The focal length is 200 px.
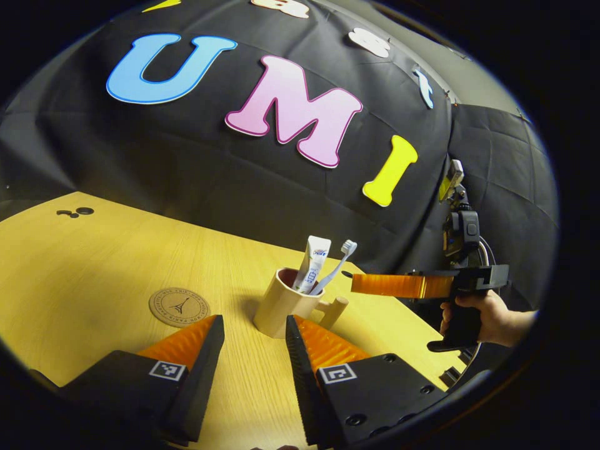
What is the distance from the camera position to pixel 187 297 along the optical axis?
0.822 feet

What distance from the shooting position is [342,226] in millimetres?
716

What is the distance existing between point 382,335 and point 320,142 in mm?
587

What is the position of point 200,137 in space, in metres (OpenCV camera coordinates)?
(-0.236, -0.255, 0.413)

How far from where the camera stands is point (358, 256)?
0.826 m

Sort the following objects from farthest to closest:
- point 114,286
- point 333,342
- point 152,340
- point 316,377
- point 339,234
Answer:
1. point 339,234
2. point 114,286
3. point 152,340
4. point 333,342
5. point 316,377

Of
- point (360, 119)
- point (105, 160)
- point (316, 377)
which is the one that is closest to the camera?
point (316, 377)

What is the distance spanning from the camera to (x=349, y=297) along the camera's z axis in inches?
19.84

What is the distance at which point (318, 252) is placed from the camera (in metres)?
0.255

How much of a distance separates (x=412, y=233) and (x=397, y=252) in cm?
12.8

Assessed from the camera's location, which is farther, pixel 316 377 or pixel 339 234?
pixel 339 234

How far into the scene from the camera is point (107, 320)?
0.124 metres

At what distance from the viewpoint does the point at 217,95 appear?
373mm

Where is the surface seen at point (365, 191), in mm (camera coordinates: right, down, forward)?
(233, -132, 674)

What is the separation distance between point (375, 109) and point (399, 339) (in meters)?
0.764

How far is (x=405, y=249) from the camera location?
90.6cm

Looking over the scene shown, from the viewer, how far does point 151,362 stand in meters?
0.049

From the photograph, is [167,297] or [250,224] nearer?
[167,297]

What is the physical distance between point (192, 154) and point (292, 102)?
0.317m

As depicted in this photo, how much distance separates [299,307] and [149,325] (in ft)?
0.638

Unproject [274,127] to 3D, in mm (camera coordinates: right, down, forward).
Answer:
(-56, -295, 476)

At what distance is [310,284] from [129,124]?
57.9 cm

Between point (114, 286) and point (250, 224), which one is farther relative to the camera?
point (250, 224)
